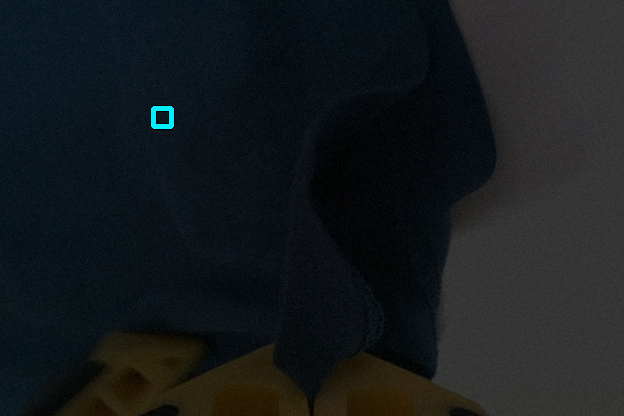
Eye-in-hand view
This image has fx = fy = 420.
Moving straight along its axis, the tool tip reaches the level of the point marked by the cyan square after 5.3 cm.
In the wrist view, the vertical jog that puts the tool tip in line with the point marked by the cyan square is 4.2 cm up.
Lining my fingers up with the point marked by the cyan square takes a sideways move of 4.5 cm to the left.
